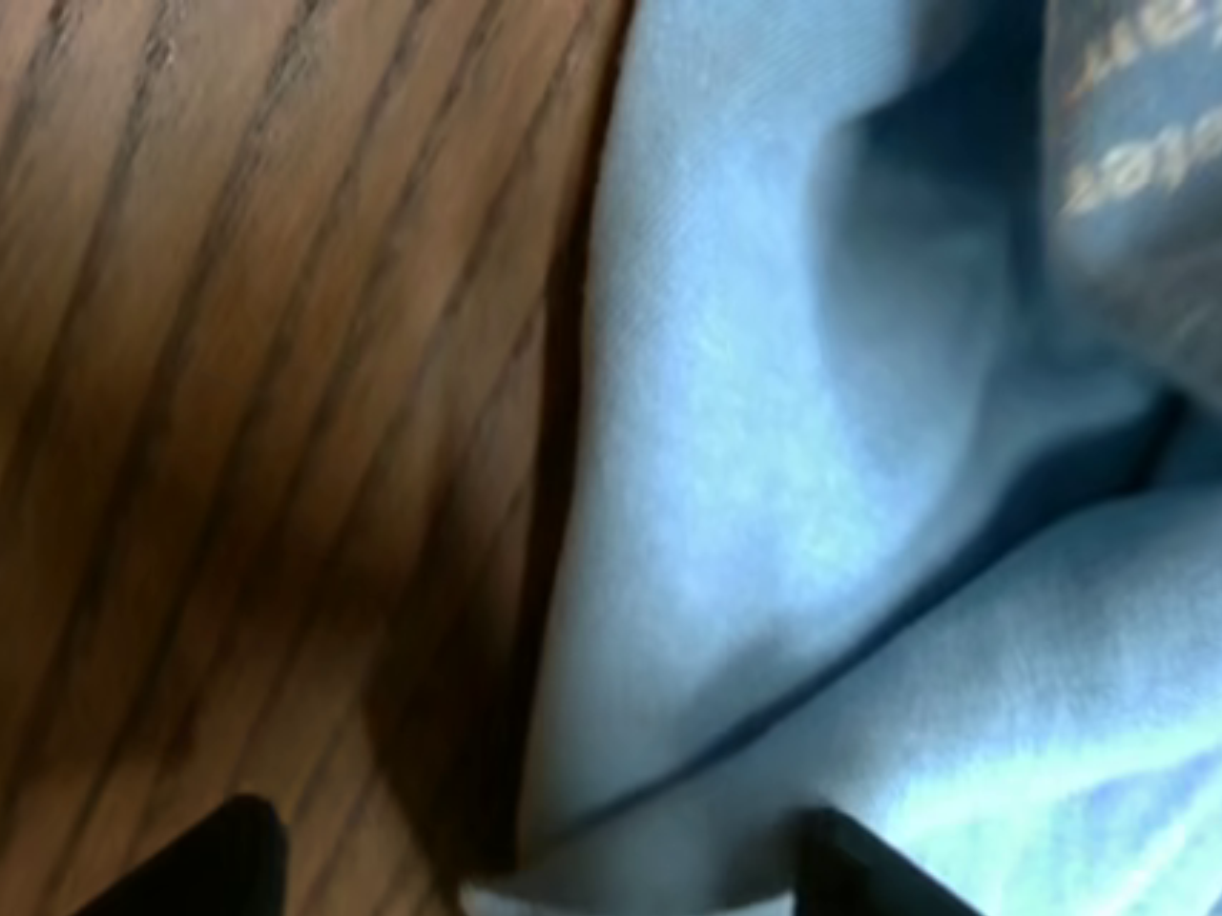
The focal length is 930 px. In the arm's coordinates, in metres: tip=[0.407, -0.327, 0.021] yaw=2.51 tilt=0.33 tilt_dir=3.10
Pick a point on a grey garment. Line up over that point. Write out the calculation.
Grey garment: pixel (1011, 582)
Where the gripper would land: (490, 735)
Gap right in the image ≈ 0.060 m
Gap up in the image ≈ 0.021 m
Image right, in the arm's axes = (cos(yaw), sin(yaw)) = (cos(2.51), sin(2.51)) = (-0.807, 0.590)
Image up, in the arm's axes = (-sin(yaw), cos(yaw)) = (-0.590, -0.807)
Move = gap right * image right + gap up * image up = 0.060 * (-0.807, 0.590) + 0.021 * (-0.590, -0.807) = (-0.061, 0.018) m
New position = tip + move = (0.407, -0.327) + (-0.061, 0.018) = (0.346, -0.309) m
Distance to move = sqrt((-0.061)^2 + 0.018^2) = 0.064 m
Already lined up (within 0.02 m)? 0.064 >= 0.02, so no
